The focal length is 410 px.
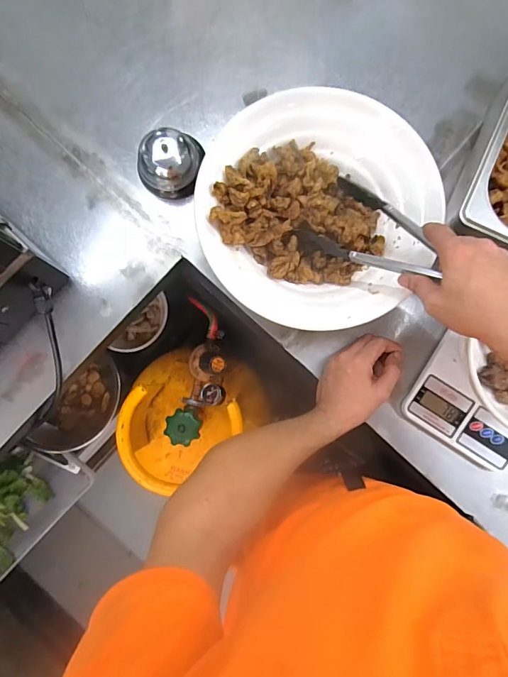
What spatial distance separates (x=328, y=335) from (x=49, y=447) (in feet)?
2.42

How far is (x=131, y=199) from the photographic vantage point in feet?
1.89

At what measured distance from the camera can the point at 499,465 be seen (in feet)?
1.71

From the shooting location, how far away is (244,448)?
40.9 centimetres

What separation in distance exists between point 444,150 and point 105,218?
49.5 cm

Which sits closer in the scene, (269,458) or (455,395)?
(269,458)

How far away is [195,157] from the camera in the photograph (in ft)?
1.80

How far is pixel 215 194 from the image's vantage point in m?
0.49

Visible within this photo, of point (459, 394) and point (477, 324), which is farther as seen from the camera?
point (459, 394)

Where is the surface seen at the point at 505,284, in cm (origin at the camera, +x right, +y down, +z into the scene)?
(21.9, -4.7, 35.5)

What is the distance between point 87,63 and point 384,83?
440 millimetres

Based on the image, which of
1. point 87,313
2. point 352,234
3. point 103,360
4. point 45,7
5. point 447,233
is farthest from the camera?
point 103,360

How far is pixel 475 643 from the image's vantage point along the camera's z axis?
0.21 meters

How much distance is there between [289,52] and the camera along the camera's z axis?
60.7 cm

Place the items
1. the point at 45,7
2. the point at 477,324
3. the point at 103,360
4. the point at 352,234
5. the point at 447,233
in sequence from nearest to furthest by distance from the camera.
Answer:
the point at 477,324 → the point at 447,233 → the point at 352,234 → the point at 45,7 → the point at 103,360

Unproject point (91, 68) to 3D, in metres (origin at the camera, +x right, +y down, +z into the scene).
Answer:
(-0.241, -0.399, 0.602)

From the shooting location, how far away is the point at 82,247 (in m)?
0.57

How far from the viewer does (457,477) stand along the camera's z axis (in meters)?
0.54

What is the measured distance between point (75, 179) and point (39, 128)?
0.312 ft

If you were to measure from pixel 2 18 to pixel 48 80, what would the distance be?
138mm

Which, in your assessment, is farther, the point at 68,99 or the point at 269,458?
the point at 68,99

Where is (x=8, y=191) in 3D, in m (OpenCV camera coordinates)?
(-0.346, -0.206, 0.573)

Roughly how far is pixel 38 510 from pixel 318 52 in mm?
1067
